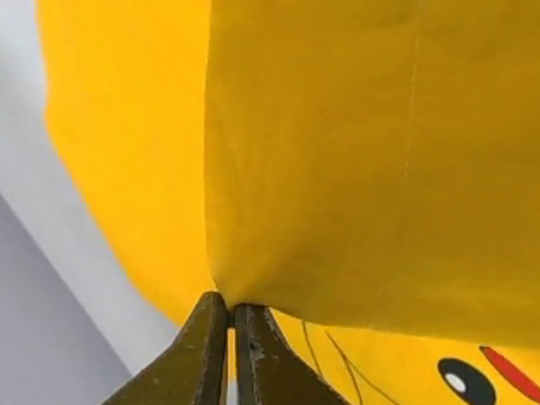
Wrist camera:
point [132, 83] camera depth	382 mm.
depth reading for point [372, 352]	352 mm.
point [431, 74] camera distance	161 mm.
closer one (point [105, 323], the yellow cloth at [439, 83])	The yellow cloth at [439, 83].
